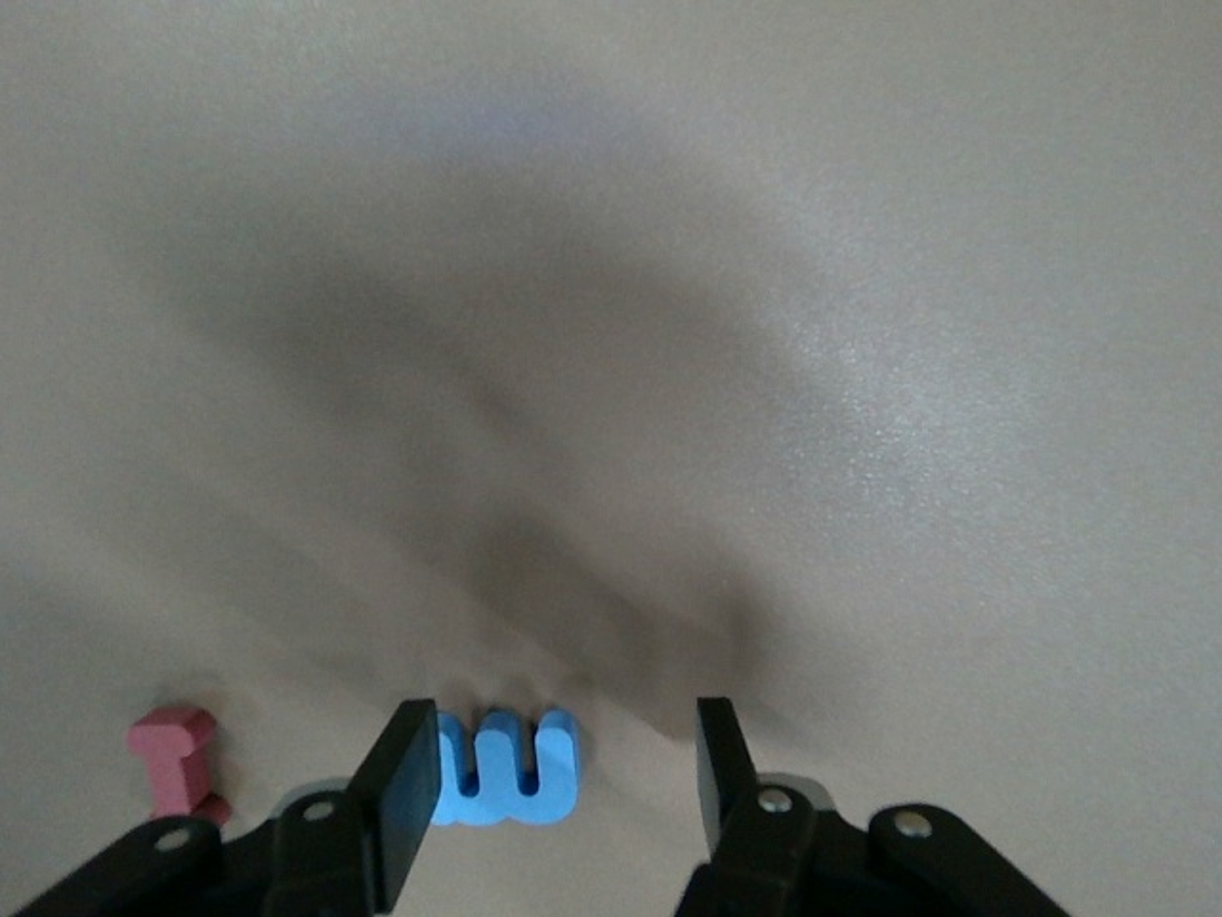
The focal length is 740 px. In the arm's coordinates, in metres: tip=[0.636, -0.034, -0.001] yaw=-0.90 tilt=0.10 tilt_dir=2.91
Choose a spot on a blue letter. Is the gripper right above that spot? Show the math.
Blue letter: at (505, 768)
Spot straight below the gripper: (567, 730)
Error right in the image: about -0.014 m
Error up in the image: about -0.008 m
Image right, in the arm's axes = (cos(yaw), sin(yaw)) = (cos(-0.90), sin(-0.90)) = (0.622, -0.783)
Image up, in the arm's axes = (-sin(yaw), cos(yaw)) = (0.783, 0.622)
Move = error right * image right + error up * image up = -0.014 * (0.622, -0.783) + (-0.008) * (0.783, 0.622) = (-0.015, 0.006) m
Goal = tip + move = (0.636, -0.034) + (-0.015, 0.006) = (0.621, -0.028) m
Distance to move = sqrt((-0.015)^2 + 0.006^2) = 0.016 m
Lined up (within 0.02 m)? 0.016 < 0.02, so yes
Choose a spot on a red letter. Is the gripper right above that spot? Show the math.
Red letter: at (176, 755)
Spot straight below the gripper: (567, 730)
Error right in the image: about -0.090 m
Error up in the image: about -0.008 m
Image right, in the arm's axes = (cos(yaw), sin(yaw)) = (cos(-0.90), sin(-0.90)) = (0.622, -0.783)
Image up, in the arm's axes = (-sin(yaw), cos(yaw)) = (0.783, 0.622)
Move = error right * image right + error up * image up = -0.090 * (0.622, -0.783) + (-0.008) * (0.783, 0.622) = (-0.062, 0.065) m
Goal = tip + move = (0.636, -0.034) + (-0.062, 0.065) = (0.574, 0.031) m
Distance to move = sqrt((-0.062)^2 + 0.065^2) = 0.090 m
Lined up (within 0.02 m)? 0.090 >= 0.02, so no
